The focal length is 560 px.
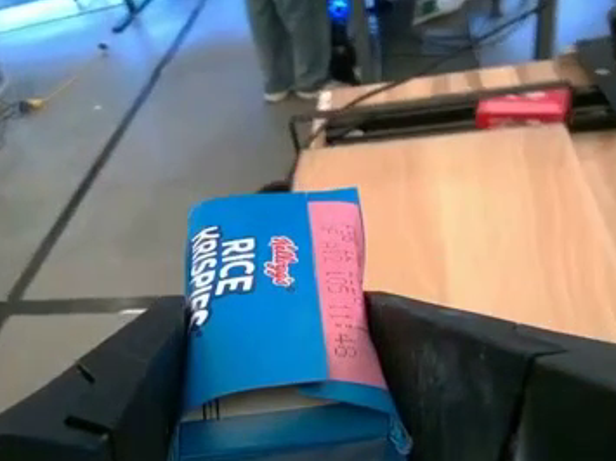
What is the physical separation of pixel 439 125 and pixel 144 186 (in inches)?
80.00

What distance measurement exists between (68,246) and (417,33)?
2197 millimetres

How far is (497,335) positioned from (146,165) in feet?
9.17

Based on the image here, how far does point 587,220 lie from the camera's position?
1.212 ft

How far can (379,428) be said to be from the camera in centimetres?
8.8

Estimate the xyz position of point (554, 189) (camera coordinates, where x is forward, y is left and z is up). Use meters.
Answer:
(0.398, -0.159, 0.027)

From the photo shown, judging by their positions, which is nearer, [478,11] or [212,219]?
[212,219]

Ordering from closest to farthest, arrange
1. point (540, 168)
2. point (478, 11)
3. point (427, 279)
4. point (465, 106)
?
1. point (427, 279)
2. point (540, 168)
3. point (465, 106)
4. point (478, 11)

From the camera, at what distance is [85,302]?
6.415ft

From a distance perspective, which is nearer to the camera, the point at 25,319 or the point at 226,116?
the point at 25,319

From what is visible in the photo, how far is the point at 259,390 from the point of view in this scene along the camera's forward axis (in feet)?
0.29

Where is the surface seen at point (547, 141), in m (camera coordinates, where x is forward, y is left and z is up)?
(0.442, -0.172, 0.066)

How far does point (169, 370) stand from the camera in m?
0.08

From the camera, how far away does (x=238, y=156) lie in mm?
2605

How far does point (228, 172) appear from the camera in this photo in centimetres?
250.5

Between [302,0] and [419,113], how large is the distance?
202.3cm

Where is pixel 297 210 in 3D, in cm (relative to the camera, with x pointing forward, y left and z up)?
(10.8, 0.2, 0.4)

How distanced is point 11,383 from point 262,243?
1.91 metres

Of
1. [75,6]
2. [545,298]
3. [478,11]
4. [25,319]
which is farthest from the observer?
[75,6]

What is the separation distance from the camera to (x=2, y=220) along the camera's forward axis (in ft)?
8.48

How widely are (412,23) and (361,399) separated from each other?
11.448 feet

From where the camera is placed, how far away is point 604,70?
0.76 m

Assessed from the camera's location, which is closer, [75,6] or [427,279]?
[427,279]
